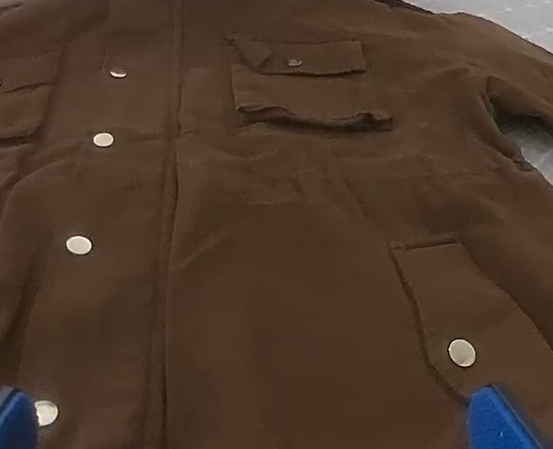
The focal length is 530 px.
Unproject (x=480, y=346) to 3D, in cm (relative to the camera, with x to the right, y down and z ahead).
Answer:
(10.5, 6.2, 25.5)

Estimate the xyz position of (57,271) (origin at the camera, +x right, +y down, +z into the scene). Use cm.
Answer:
(-12.7, 2.6, 29.0)

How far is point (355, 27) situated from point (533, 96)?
20.4 centimetres

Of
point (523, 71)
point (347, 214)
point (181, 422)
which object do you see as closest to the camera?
point (181, 422)

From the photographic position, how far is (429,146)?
392mm

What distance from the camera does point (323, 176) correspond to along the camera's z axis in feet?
1.19

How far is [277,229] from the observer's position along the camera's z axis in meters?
0.32

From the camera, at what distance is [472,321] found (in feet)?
0.88

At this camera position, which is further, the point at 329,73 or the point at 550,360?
the point at 329,73

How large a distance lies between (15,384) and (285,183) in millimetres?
210

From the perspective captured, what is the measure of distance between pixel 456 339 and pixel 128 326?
17.0 centimetres

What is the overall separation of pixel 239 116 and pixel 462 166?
17.8cm

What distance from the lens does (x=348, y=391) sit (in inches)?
9.35

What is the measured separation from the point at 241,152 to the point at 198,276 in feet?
0.41

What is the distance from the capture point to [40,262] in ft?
0.96

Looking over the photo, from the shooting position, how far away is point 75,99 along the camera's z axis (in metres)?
0.44

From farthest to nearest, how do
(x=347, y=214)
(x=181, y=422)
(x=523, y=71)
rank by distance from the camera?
(x=523, y=71)
(x=347, y=214)
(x=181, y=422)

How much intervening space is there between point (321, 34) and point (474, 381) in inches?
15.56

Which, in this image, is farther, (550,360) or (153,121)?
(153,121)

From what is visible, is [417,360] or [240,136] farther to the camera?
[240,136]

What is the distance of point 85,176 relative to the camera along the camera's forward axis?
35.8 centimetres

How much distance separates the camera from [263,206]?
0.33 meters

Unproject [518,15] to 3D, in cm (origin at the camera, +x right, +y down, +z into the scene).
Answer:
(36.9, -31.7, 70.3)
